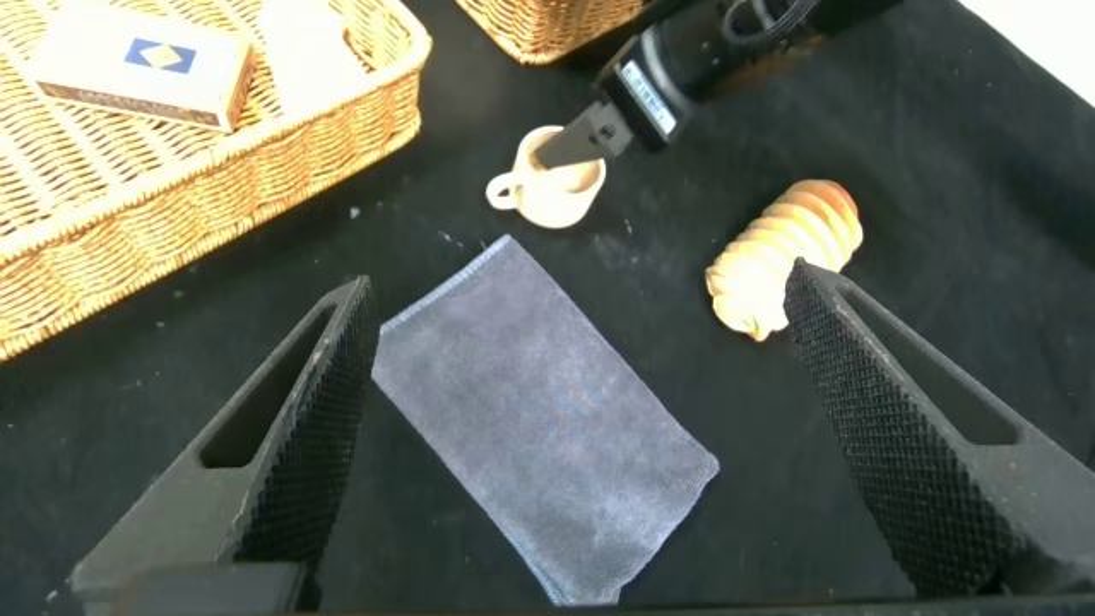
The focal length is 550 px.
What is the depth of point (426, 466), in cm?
27.8
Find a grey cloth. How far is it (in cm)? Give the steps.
Location: (565, 447)
Edge pixels: (438, 287), (653, 554)
Size in pixels = √((653 − 438)² + (554 − 287)²) = 343 px
Real size ≈ 17.9 cm
Depth = focal length × real size ÷ size in pixels = 550 × 17.9 ÷ 343 = 28.7 cm
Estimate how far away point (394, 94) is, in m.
0.314
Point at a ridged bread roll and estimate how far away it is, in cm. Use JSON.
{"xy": [808, 228], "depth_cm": 36.5}
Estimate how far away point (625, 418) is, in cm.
30.1
